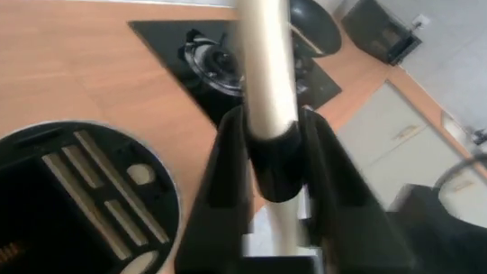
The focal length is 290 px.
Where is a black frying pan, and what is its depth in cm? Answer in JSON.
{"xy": [316, 30], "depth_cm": 107.4}
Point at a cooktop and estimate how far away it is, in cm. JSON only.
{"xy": [192, 44], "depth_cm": 75.5}
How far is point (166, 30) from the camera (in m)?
0.74
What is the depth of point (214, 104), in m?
0.68
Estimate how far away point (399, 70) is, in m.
1.85
